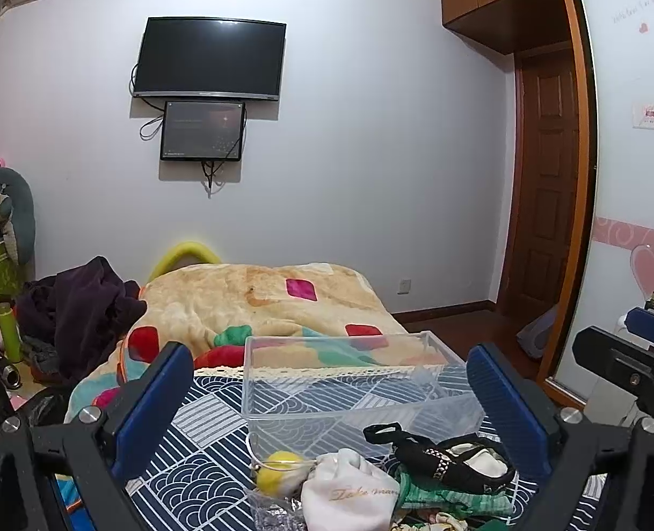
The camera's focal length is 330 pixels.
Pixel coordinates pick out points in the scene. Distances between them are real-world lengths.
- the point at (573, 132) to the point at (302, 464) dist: 2.3 metres.
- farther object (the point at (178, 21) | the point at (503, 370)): The point at (178, 21).
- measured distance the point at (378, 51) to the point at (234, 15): 0.8 metres.
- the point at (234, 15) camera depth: 1.3 metres.
